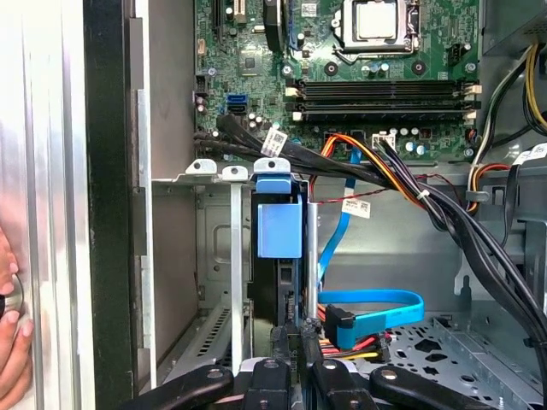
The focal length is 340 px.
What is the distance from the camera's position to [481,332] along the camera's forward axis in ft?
0.942

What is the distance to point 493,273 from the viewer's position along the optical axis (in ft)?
0.637

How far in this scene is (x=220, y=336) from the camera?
248 mm

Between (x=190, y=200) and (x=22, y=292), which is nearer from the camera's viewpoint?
(x=190, y=200)

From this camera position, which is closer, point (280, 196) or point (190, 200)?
point (280, 196)

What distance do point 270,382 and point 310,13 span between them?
0.298 m

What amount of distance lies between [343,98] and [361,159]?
0.195ft

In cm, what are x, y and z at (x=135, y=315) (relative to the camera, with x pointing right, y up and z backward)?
(-6.4, -4.9, -15.6)

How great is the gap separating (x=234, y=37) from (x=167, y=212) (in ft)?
0.551

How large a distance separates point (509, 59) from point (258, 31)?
221 mm

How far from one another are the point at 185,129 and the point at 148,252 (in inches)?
5.84

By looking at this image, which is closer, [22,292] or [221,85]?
[221,85]

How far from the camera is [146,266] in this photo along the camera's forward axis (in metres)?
0.158

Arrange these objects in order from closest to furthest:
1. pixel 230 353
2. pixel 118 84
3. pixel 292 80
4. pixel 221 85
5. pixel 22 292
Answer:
pixel 118 84 → pixel 230 353 → pixel 292 80 → pixel 221 85 → pixel 22 292

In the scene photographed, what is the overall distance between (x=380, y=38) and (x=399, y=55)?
0.070 ft

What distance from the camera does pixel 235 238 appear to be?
0.168 metres

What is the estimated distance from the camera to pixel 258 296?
17.1 centimetres

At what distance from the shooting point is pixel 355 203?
10.27 inches

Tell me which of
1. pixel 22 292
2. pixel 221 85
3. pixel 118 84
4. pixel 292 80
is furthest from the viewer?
pixel 22 292

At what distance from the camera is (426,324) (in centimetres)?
31.2

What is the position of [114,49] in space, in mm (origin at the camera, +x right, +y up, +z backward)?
(-69, 70, -147)

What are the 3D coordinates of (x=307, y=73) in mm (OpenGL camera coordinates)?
(31, 119, -296)

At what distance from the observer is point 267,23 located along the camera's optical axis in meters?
0.232
